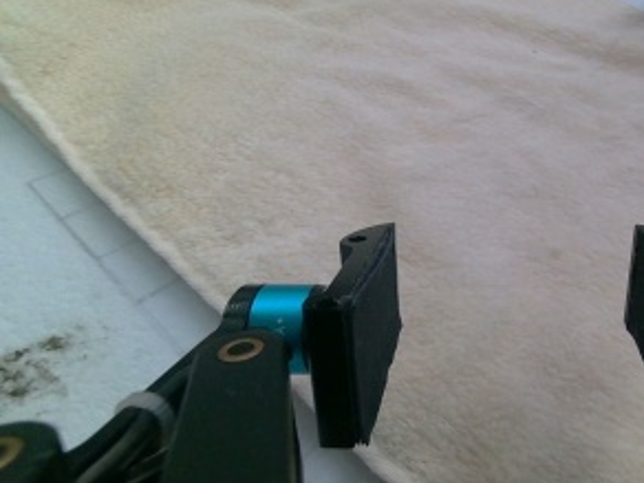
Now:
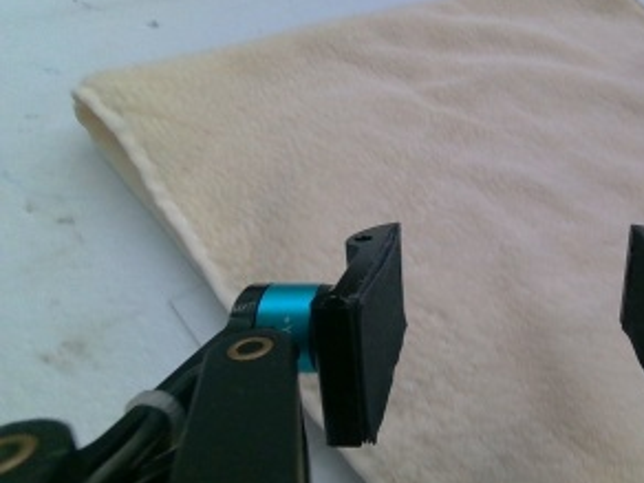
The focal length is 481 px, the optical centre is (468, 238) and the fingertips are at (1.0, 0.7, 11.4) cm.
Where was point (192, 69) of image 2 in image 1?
out of view
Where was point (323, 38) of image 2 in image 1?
out of view
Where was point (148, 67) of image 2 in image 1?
out of view
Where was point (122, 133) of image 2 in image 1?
out of view
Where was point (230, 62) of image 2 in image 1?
out of view
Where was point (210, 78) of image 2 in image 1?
[78, 0]
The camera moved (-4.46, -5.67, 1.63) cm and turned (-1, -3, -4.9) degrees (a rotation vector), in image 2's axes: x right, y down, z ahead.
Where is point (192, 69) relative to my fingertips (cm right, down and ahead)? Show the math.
In image 1: out of view, so can't triangulate
Depth by eye ≈ 21.1 cm
Right of the camera = (x − centre x) × depth / focal length = (192 − 468) × 21.1 / 481 = -12.1 cm
Down from the camera = (y − centre y) × depth / focal length = (69 − 238) × 21.1 / 481 = -7.4 cm
From the fingertips = (right, down, depth) − fingertips = (-12.1, -7.4, 21.1) − (1.0, 0.7, 11.4) = (-13.1, -8.1, 9.7) cm
Is that point where the fingertips would close? no
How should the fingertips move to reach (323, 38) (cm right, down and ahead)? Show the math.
In image 1: out of view, so can't triangulate
Depth by eye ≈ 24.6 cm
Right of the camera = (x − centre x) × depth / focal length = (323 − 468) × 24.6 / 481 = -7.4 cm
Down from the camera = (y − centre y) × depth / focal length = (38 − 238) × 24.6 / 481 = -10.2 cm
From the fingertips = (right, down, depth) − fingertips = (-7.4, -10.2, 24.6) − (1.0, 0.7, 11.4) = (-8.4, -10.9, 13.2) cm
Is that point where the fingertips would close? no
